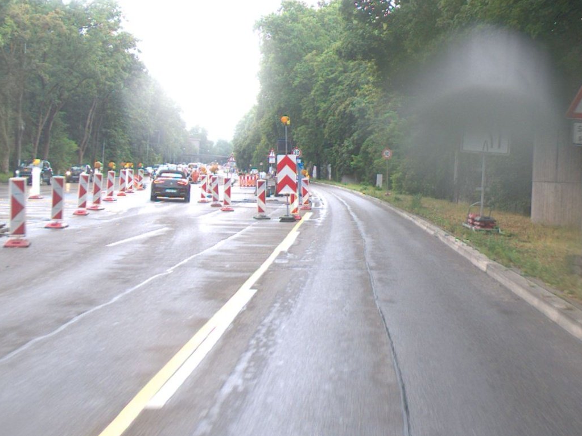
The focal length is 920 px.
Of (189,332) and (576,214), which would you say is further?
(576,214)

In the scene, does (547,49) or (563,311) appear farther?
(547,49)

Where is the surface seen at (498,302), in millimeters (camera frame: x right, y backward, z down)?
(2516, -11063, 991)

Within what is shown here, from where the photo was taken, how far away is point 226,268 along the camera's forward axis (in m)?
14.9

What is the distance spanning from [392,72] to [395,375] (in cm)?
4127

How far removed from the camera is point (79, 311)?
33.5 feet

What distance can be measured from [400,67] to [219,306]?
1520 inches

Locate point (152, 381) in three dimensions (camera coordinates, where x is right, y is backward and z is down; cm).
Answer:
(-100, -697, 114)

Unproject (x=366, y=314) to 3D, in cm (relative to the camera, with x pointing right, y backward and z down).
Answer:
(83, -1002, 100)

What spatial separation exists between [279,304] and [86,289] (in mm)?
2860

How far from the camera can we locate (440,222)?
26441 mm

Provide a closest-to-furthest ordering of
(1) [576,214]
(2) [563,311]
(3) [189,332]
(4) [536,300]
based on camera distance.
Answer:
(3) [189,332], (2) [563,311], (4) [536,300], (1) [576,214]

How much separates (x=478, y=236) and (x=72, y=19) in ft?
216

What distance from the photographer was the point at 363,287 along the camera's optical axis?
12.3m

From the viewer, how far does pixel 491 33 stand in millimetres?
22136

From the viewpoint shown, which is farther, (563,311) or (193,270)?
(193,270)

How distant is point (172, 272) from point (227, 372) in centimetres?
702

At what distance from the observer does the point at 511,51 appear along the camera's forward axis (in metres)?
21.1

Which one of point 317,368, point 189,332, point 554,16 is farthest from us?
point 554,16

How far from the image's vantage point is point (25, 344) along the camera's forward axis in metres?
8.37

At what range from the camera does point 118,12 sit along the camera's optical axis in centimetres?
7834

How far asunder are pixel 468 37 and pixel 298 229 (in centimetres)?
677

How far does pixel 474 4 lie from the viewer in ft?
84.3
